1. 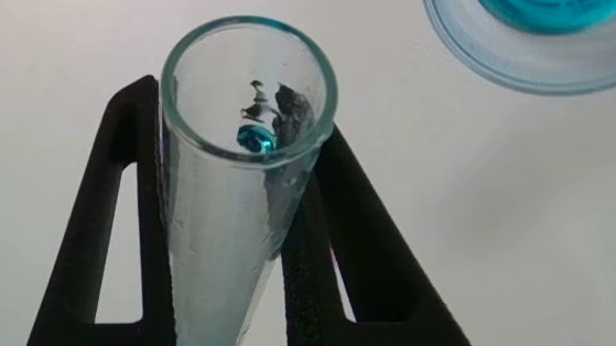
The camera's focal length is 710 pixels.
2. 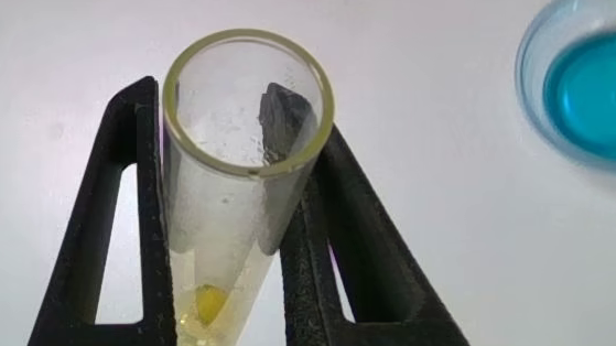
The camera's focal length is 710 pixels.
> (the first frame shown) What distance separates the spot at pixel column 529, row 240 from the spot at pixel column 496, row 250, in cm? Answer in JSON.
{"result_cm": 1.4}
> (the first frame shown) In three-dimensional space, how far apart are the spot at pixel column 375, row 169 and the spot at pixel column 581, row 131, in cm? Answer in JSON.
{"result_cm": 8.4}
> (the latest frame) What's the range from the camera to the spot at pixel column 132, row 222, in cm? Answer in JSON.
{"result_cm": 41.5}
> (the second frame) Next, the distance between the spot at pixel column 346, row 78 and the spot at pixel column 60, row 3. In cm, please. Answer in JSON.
{"result_cm": 20.4}
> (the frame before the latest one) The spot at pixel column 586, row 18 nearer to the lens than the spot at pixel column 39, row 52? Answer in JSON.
{"result": true}
